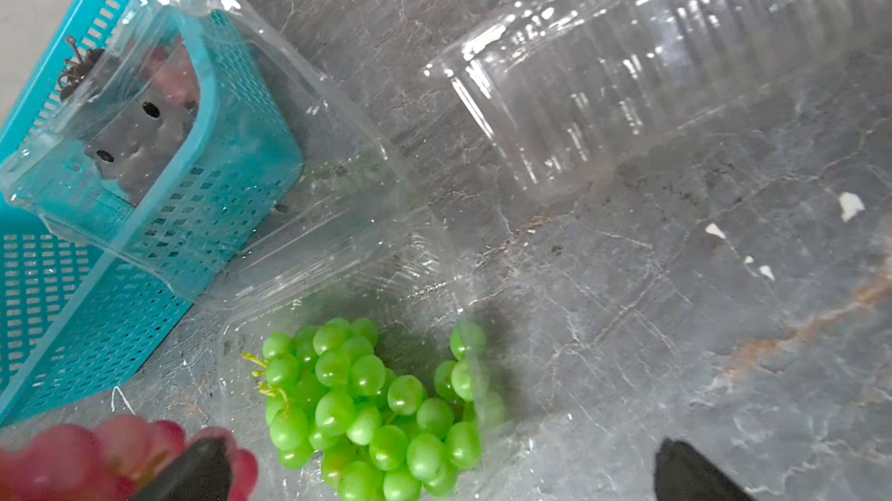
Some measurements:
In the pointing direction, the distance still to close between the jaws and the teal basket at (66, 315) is 0.159 metres.
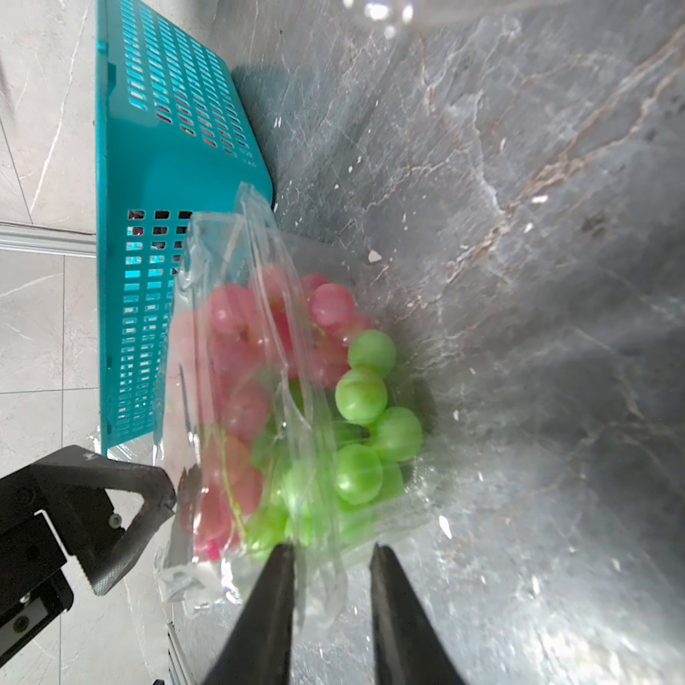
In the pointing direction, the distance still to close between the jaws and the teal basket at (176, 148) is 0.169 metres.
